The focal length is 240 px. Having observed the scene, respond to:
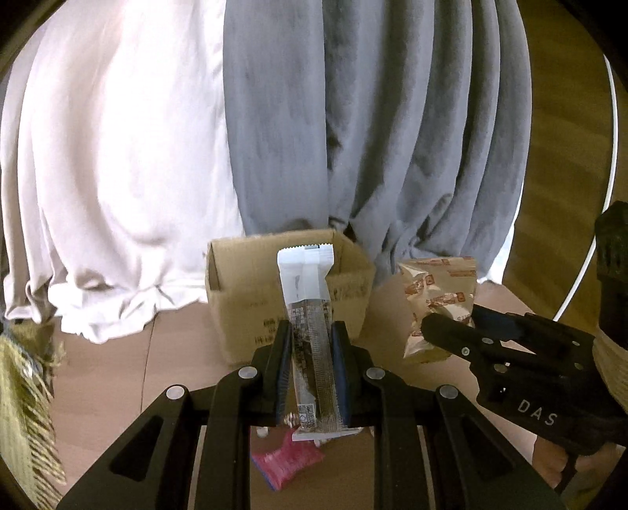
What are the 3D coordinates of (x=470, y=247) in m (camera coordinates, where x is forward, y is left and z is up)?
(0.546, -0.423, 0.048)

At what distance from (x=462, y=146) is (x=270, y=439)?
0.612 meters

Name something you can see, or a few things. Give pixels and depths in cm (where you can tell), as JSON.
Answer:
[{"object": "open cardboard box", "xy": [243, 290], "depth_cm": 27.3}, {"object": "green fringed cloth", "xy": [23, 392]}, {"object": "pink packet", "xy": [284, 463], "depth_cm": 20.6}]

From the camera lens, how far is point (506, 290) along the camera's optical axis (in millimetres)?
559

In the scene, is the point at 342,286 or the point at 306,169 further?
the point at 306,169

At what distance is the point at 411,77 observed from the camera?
0.886 feet

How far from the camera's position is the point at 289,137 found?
0.331 meters

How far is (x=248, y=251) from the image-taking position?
0.403 metres

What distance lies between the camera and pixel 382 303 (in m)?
0.499

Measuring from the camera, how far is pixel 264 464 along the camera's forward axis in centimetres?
20.8

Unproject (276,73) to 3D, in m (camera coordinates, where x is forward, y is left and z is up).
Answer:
(0.270, 0.052, 0.283)

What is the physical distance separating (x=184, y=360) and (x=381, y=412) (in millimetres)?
379

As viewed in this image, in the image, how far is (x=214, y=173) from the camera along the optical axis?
32.2cm

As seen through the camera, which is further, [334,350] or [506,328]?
[506,328]

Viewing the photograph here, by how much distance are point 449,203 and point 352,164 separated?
0.827 ft

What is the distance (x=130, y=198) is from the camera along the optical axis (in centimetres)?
29.4

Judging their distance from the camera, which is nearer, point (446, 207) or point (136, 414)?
point (136, 414)

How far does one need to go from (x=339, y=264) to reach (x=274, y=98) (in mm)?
309
